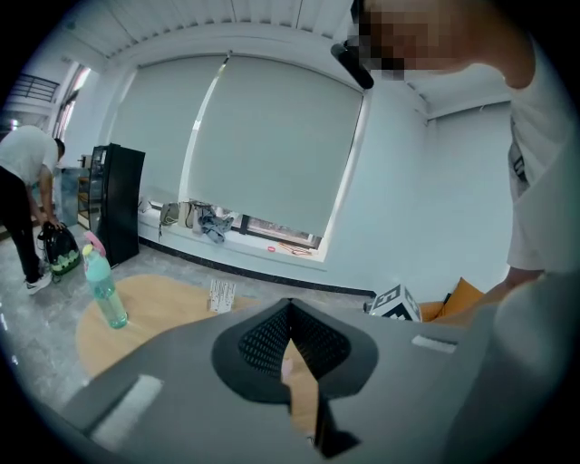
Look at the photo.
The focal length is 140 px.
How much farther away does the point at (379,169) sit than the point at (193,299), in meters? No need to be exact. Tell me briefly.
Around 0.8 m deeper.
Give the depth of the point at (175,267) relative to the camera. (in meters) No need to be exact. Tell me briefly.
It's about 1.1 m away.
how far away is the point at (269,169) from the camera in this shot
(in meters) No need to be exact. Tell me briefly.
It's about 1.4 m away.
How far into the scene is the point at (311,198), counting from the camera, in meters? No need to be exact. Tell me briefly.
It's about 1.5 m away.
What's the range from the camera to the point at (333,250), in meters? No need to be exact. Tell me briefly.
Its depth is about 1.5 m.
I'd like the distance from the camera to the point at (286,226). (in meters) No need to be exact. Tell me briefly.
I'd estimate 1.5 m.
